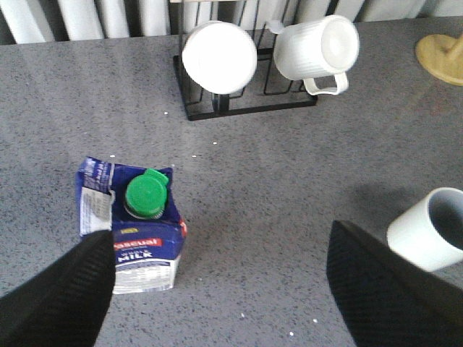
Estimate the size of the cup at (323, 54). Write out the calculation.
Physical size: about 12.4 cm
Endpoints: (273, 56), (357, 54)
Size in pixels = sqrt((357 - 273)^2 + (56 - 54)^2) = 84 px
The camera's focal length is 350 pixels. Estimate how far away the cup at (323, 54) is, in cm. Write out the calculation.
Distance from the camera = focal length * physical size / size in pixels = 350 * 12.4 / 84 = 51.7 cm
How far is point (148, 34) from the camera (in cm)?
66.1
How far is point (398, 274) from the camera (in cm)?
7.7
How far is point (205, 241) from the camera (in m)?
0.474
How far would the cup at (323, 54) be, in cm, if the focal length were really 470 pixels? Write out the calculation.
Distance from the camera = focal length * physical size / size in pixels = 470 * 12.4 / 84 = 69.4 cm
